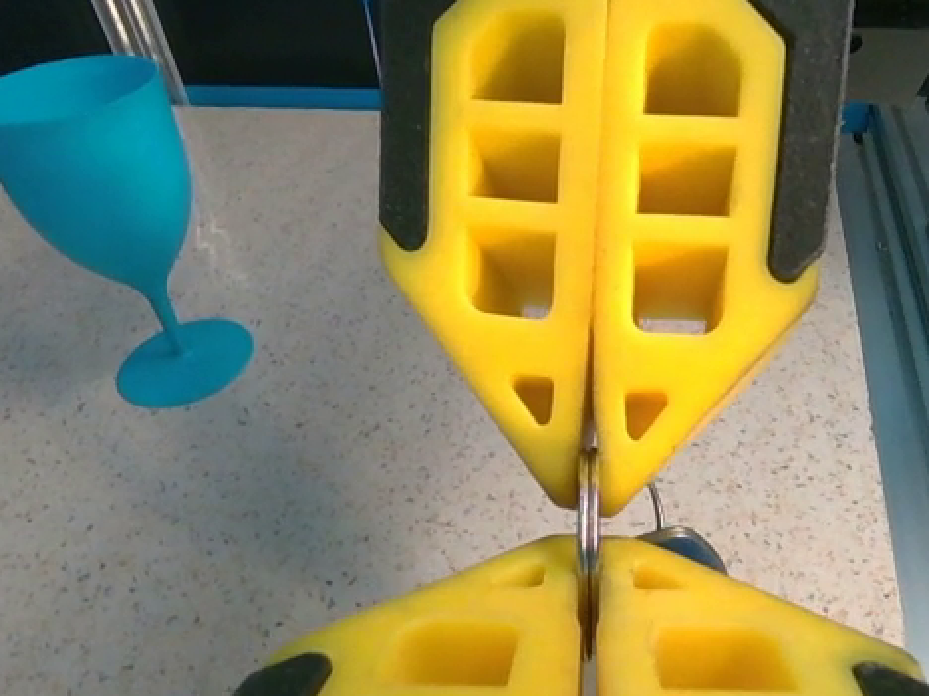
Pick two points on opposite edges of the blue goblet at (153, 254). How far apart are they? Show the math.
Physical size ~ 18.2 cm
Edge pixels: (42, 66), (228, 382)
Apparent size = sqrt((228 - 42)**2 + (382 - 66)**2) = 367 px
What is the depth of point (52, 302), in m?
0.499
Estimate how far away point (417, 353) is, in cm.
43.9
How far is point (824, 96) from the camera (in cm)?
8.1
